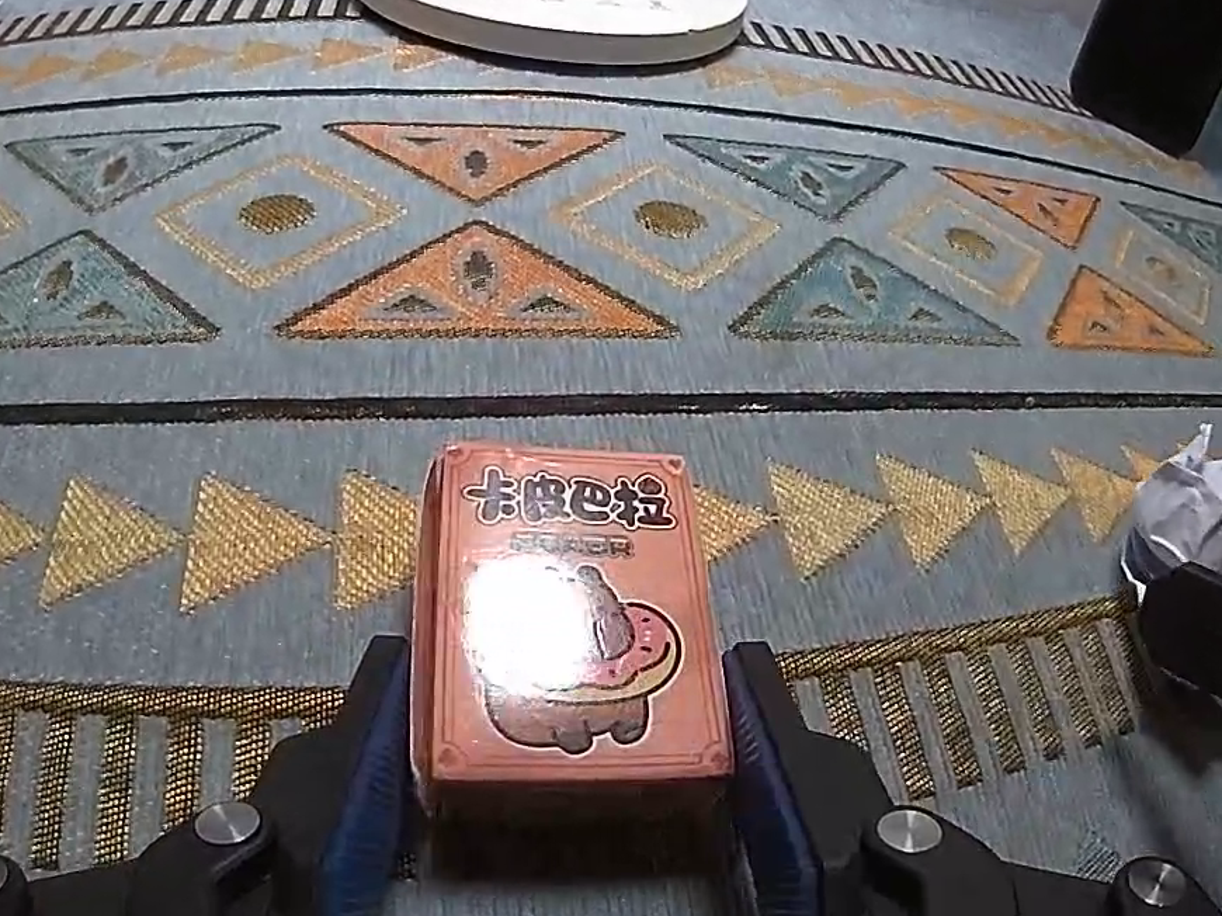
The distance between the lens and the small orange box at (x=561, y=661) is 0.11 m.
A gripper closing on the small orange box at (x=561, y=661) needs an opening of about 0.04 m.
